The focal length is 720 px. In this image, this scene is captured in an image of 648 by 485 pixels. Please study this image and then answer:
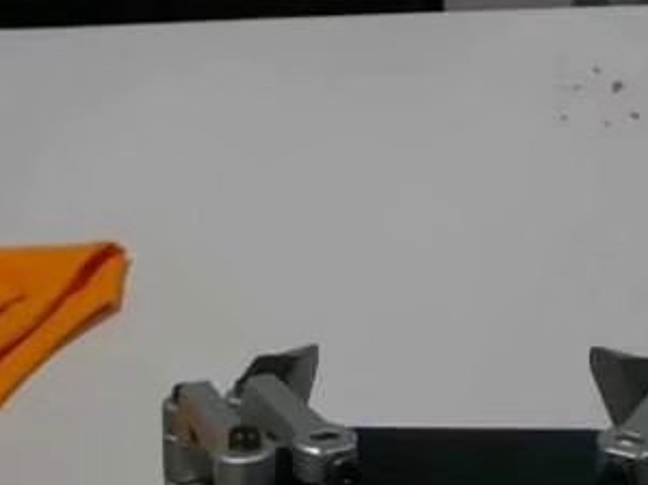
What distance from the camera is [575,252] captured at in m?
0.37

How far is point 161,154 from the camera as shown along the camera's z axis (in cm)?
53.5

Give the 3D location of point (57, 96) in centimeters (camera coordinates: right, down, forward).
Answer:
(-22.7, -12.7, 64.7)

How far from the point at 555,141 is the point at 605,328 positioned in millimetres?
166

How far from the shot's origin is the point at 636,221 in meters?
0.38

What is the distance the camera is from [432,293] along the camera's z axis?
36.9 cm

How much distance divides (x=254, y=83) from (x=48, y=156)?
0.17 m

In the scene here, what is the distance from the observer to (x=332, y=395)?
1.087 ft

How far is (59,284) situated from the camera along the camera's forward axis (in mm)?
425

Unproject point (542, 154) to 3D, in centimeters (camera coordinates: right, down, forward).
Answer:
(14.1, -5.6, 44.5)

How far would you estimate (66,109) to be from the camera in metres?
0.62

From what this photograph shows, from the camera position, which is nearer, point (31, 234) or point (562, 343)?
point (562, 343)

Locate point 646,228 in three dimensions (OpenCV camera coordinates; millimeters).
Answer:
(176, -7, 372)

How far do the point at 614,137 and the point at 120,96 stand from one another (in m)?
0.41

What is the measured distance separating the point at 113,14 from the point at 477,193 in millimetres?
1931

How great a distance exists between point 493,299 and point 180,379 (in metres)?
0.16

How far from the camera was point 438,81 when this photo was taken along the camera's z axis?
0.55 m

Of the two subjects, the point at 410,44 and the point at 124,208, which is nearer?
the point at 124,208

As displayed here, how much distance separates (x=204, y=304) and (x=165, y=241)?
2.73 inches

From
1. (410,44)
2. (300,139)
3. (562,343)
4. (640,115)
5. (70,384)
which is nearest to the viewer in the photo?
(562,343)

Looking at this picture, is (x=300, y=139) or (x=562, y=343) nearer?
(x=562, y=343)

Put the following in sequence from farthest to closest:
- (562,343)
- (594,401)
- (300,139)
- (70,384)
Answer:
(300,139) > (70,384) > (562,343) > (594,401)

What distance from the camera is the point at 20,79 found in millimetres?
693
